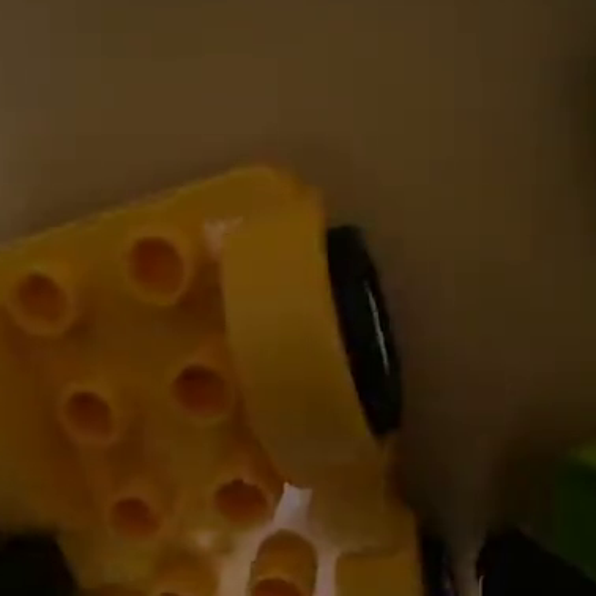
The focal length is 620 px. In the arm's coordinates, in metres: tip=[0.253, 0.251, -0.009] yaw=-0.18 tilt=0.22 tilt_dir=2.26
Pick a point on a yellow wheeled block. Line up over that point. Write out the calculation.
Yellow wheeled block: pixel (137, 394)
Where the gripper would land: (268, 565)
Gap right in the image ≈ -0.016 m
Gap up in the image ≈ 0.030 m
Image right, in the arm's axes = (cos(yaw), sin(yaw)) = (cos(-0.18), sin(-0.18)) = (0.984, -0.179)
Image up, in the arm's axes = (-sin(yaw), cos(yaw)) = (0.179, 0.984)
Move = gap right * image right + gap up * image up = -0.016 * (0.984, -0.179) + 0.030 * (0.179, 0.984) = (-0.010, 0.032) m
Target = tip + move = (0.253, 0.251) + (-0.010, 0.032) = (0.243, 0.283) m
Distance to move = sqrt((-0.010)^2 + 0.032^2) = 0.034 m
Already lined up (within 0.02 m)? 0.034 >= 0.02, so no
